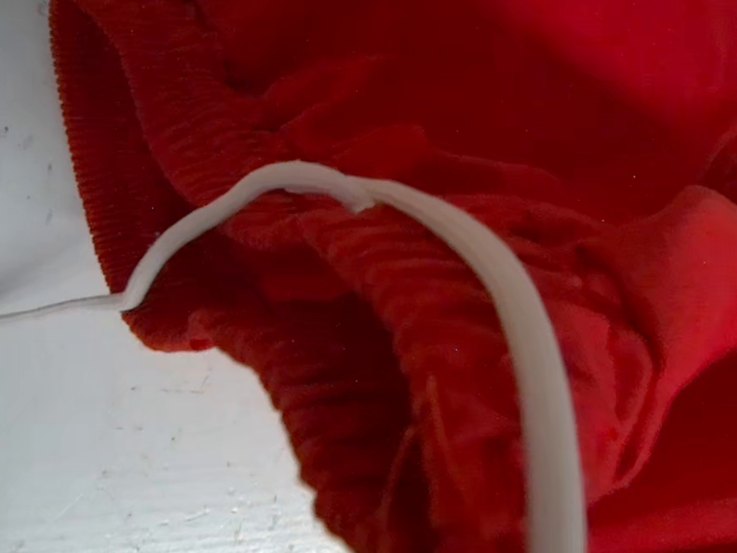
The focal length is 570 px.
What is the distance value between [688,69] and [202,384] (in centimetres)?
38.7

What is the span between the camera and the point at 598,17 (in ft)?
1.140

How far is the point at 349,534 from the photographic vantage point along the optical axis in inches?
4.13

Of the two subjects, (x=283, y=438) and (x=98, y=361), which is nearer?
(x=98, y=361)

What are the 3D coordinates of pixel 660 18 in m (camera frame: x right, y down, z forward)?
(0.215, -0.177, 0.375)

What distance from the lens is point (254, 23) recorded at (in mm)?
248

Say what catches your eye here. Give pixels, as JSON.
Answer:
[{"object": "white drawstring", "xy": [489, 259]}]

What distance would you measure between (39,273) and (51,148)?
0.152 ft

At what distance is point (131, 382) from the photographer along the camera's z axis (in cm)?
26.5

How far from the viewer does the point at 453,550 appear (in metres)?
0.086

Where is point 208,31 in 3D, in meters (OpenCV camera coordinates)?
(-0.063, -0.093, 0.235)

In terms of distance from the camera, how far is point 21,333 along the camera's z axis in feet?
0.814

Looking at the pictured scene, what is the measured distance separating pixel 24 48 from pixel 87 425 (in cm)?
14.2

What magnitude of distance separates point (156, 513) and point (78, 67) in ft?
0.568

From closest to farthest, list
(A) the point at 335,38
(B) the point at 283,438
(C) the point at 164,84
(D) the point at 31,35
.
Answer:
(C) the point at 164,84, (D) the point at 31,35, (A) the point at 335,38, (B) the point at 283,438

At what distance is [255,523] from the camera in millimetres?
290

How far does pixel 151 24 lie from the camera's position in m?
0.215

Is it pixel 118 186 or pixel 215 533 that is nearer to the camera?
pixel 118 186
